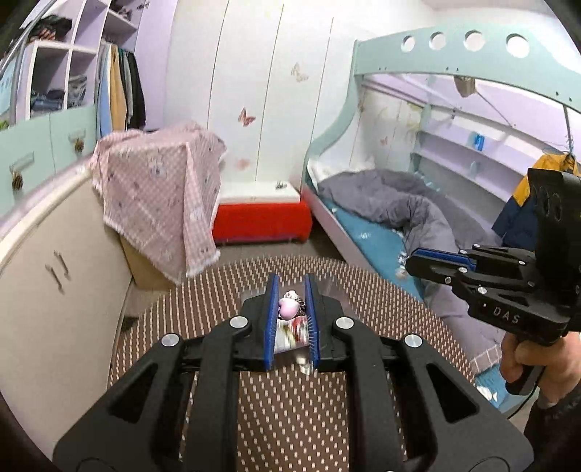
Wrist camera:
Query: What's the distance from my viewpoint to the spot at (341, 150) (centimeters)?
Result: 174.1
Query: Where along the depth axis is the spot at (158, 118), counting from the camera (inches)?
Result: 46.4
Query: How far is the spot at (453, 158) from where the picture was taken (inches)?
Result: 58.1
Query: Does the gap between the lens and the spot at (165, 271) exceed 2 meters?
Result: Nope.
